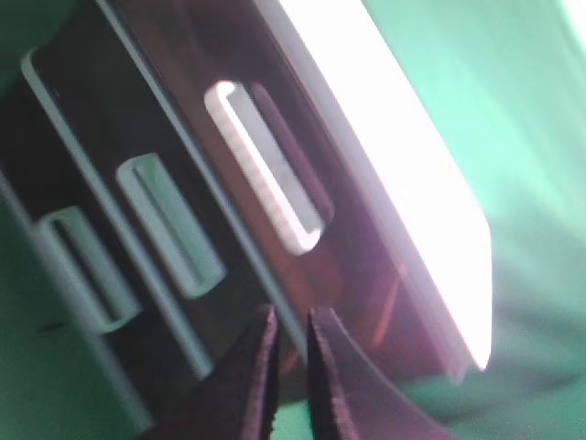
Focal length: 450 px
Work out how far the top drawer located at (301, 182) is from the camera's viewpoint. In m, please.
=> 0.289
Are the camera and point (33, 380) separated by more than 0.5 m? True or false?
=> False
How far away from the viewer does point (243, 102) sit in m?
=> 0.278
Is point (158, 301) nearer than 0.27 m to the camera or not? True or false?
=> False
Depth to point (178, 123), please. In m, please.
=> 0.302
